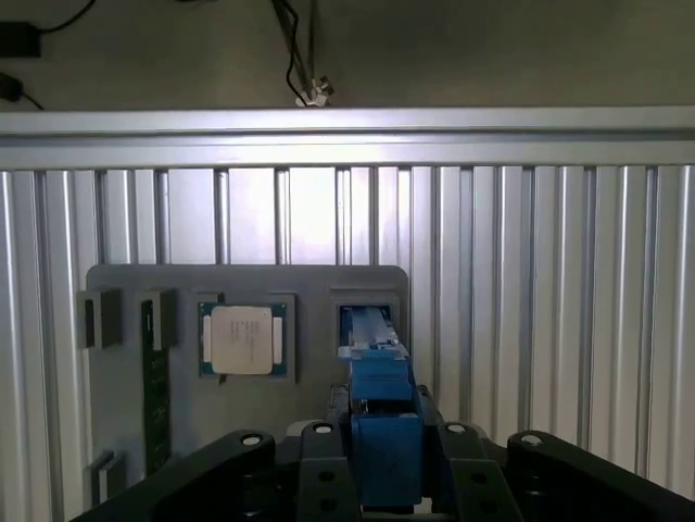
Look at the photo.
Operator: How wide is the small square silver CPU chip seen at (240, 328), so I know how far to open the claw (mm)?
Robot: about 38 mm
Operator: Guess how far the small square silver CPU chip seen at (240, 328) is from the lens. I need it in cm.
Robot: about 25.9 cm
